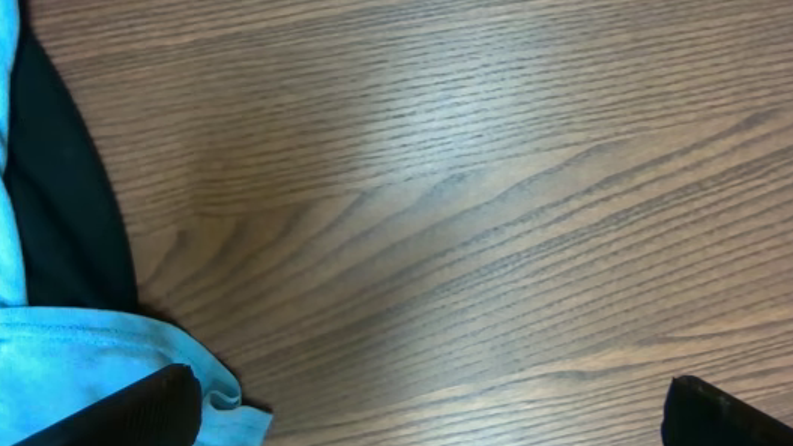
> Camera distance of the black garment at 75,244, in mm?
231 mm.
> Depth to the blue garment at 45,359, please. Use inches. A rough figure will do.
9 in.
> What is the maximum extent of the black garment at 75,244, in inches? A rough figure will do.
5 in.
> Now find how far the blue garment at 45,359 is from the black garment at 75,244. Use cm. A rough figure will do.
5 cm.
